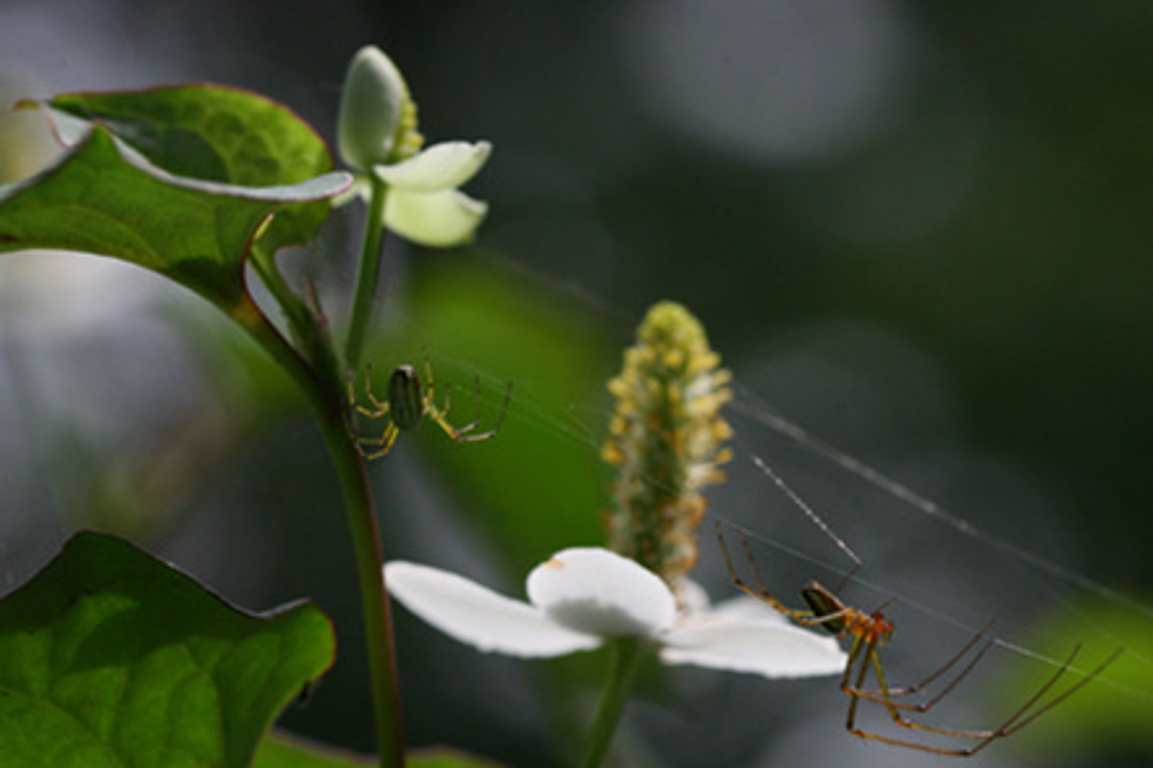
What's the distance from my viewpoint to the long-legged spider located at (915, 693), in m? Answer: 0.187 m
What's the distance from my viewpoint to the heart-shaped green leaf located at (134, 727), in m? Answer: 0.160 m
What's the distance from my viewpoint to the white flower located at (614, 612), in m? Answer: 0.158 m
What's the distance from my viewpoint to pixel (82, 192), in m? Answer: 0.140 m
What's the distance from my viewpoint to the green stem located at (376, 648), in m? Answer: 0.147 m
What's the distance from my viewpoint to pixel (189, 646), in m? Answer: 0.156 m
